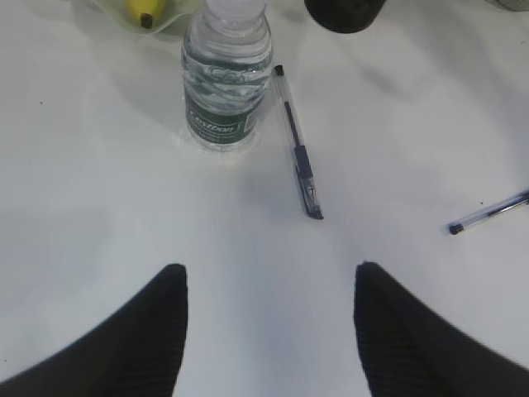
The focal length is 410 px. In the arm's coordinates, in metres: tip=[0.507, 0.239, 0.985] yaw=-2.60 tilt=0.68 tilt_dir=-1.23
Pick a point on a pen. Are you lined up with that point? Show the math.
Pen: at (303, 171)
Spot straight below the gripper: (224, 301)
Error right in the image ≈ 0.065 m
Error up in the image ≈ 0.109 m
Image right, in the arm's axes = (cos(yaw), sin(yaw)) = (cos(-2.60), sin(-2.60)) = (-0.857, -0.516)
Image up, in the arm's axes = (-sin(yaw), cos(yaw)) = (0.516, -0.857)
Move = error right × image right + error up × image up = 0.065 × (-0.857, -0.516) + 0.109 × (0.516, -0.857) = (0.001, -0.127) m
New position = tip + move = (0.507, 0.239) + (0.001, -0.127) = (0.508, 0.112) m
Length of the move = √(0.001² + (-0.127)²) = 0.127 m
Lined up (within 0.02 m)? 0.127 ≥ 0.02, so no
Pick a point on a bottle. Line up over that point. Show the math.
Bottle: at (226, 47)
Spot straight below the gripper: (224, 301)
Error right in the image ≈ -0.013 m
Error up in the image ≈ 0.139 m
Image right, in the arm's axes = (cos(yaw), sin(yaw)) = (cos(-2.60), sin(-2.60)) = (-0.857, -0.516)
Image up, in the arm's axes = (-sin(yaw), cos(yaw)) = (0.516, -0.857)
Move = error right × image right + error up × image up = -0.013 × (-0.857, -0.516) + 0.139 × (0.516, -0.857) = (0.083, -0.112) m
New position = tip + move = (0.507, 0.239) + (0.083, -0.112) = (0.590, 0.127) m
Length of the move = √(0.083² + (-0.112)²) = 0.139 m
Lined up before the move (within 0.02 m)? 0.139 ≥ 0.02, so no
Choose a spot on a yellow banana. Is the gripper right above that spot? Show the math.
Yellow banana: at (145, 18)
Spot straight below the gripper: (224, 301)
Error right in the image ≈ -0.075 m
Error up in the image ≈ 0.218 m
Image right, in the arm's axes = (cos(yaw), sin(yaw)) = (cos(-2.60), sin(-2.60)) = (-0.857, -0.516)
Image up, in the arm's axes = (-sin(yaw), cos(yaw)) = (0.516, -0.857)
Move = error right × image right + error up × image up = -0.075 × (-0.857, -0.516) + 0.218 × (0.516, -0.857) = (0.177, -0.148) m
New position = tip + move = (0.507, 0.239) + (0.177, -0.148) = (0.684, 0.091) m
Length of the move = √(0.177² + (-0.148)²) = 0.231 m
Lined up (within 0.02 m)? 0.231 ≥ 0.02, so no
